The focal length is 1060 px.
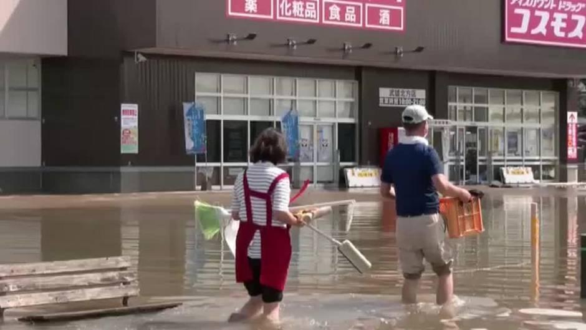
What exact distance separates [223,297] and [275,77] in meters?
23.6

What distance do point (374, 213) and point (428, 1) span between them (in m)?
14.5

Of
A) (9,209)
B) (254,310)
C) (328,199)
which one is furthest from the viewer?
(328,199)

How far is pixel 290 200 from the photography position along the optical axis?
28.6 feet

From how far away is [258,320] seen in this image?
8.64m

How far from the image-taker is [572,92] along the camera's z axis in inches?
1689

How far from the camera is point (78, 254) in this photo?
1483 centimetres

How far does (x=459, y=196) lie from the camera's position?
906 cm

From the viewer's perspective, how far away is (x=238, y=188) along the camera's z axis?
853 cm

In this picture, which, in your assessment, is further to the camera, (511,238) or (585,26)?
(585,26)

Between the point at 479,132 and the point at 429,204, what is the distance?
31.6 metres

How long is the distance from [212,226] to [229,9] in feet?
71.4

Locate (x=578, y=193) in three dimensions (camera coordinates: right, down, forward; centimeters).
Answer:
(888, 89, 3288)

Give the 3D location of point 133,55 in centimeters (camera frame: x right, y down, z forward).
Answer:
(-462, -318, 3059)

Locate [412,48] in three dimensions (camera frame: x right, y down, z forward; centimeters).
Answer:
(401, -389, 3544)

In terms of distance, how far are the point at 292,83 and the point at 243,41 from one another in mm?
3844

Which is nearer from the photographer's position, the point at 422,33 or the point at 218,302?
the point at 218,302

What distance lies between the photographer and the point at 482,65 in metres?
37.4

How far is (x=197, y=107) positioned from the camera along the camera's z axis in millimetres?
31578

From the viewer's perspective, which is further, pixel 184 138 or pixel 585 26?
pixel 585 26

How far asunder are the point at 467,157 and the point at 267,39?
11.5m

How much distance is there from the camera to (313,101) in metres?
35.1

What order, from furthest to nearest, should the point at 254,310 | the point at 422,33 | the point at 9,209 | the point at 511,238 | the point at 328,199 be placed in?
the point at 422,33, the point at 328,199, the point at 9,209, the point at 511,238, the point at 254,310
